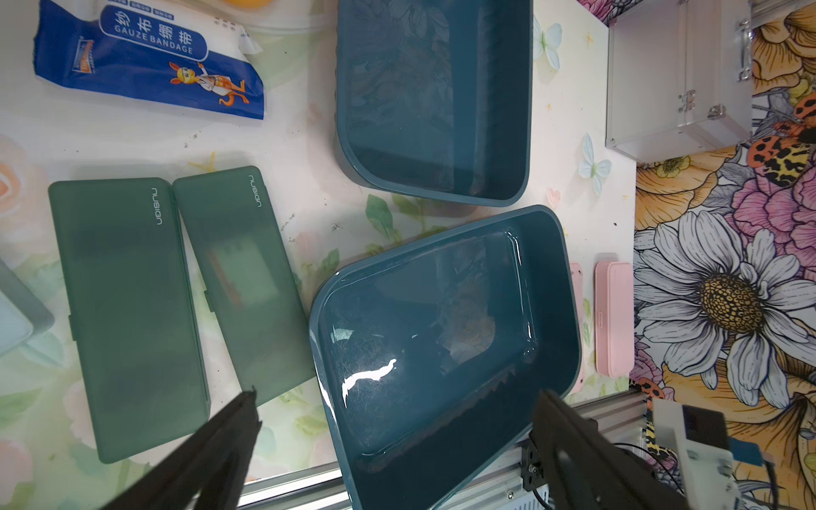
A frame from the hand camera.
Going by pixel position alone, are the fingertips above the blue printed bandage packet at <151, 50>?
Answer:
no
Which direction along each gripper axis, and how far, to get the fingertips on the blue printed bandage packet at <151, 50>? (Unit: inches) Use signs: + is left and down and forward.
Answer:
+7.4, -4.5, +7.7
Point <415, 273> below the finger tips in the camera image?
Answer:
no
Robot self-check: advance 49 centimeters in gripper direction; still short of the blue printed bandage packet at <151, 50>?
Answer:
no
